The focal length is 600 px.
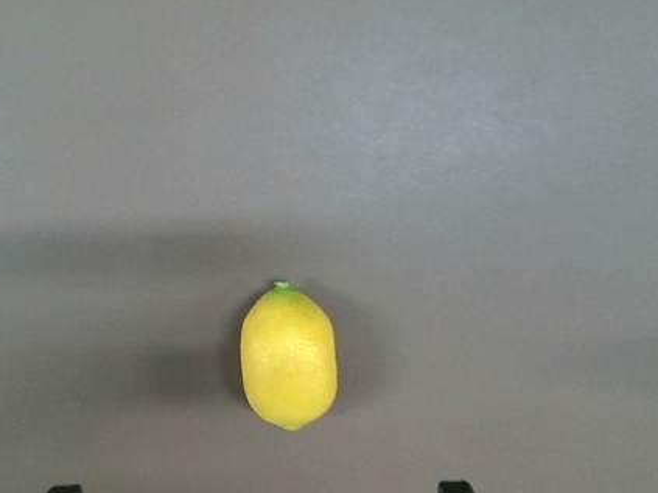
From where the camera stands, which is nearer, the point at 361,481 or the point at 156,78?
the point at 156,78

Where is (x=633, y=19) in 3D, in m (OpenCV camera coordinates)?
(0.187, -0.139, 0.382)

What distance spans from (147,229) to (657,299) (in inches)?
13.34

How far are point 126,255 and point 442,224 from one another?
0.681ft

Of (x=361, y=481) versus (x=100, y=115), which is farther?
(x=361, y=481)

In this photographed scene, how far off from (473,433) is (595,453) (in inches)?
3.37

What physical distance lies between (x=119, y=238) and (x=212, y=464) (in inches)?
6.62

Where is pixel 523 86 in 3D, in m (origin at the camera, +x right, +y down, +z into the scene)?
(0.121, -0.100, 0.385)

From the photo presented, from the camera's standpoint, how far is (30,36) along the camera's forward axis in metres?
0.373

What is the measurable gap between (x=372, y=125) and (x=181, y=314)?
17.6 cm

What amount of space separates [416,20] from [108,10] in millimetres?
191

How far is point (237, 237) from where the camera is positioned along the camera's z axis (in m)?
0.392

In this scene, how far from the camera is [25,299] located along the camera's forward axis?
0.393 metres

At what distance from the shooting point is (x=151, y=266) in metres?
0.393

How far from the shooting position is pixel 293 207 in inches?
15.37

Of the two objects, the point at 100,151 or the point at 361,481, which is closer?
the point at 100,151

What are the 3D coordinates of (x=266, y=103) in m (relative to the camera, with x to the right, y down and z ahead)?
(-0.040, -0.090, 0.382)

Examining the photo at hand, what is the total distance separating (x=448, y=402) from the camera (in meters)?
0.409

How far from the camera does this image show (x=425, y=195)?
39.1 centimetres

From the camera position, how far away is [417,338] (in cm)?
40.3

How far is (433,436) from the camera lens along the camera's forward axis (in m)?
0.411
